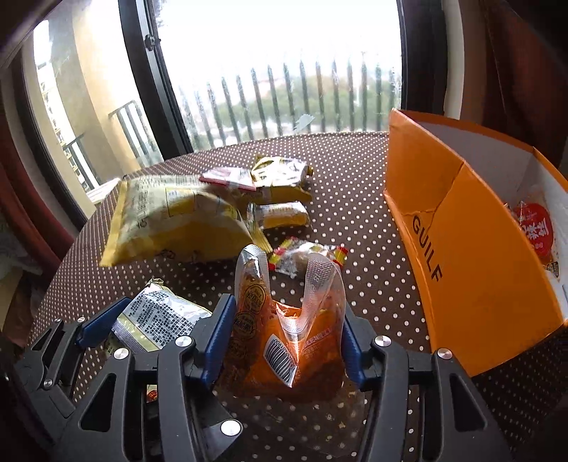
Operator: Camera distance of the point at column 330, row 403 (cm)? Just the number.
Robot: 11.8
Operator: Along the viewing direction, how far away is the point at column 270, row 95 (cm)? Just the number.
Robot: 53.7
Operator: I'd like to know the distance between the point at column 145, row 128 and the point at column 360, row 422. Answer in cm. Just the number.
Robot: 259.1
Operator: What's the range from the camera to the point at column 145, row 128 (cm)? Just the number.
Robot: 172.3
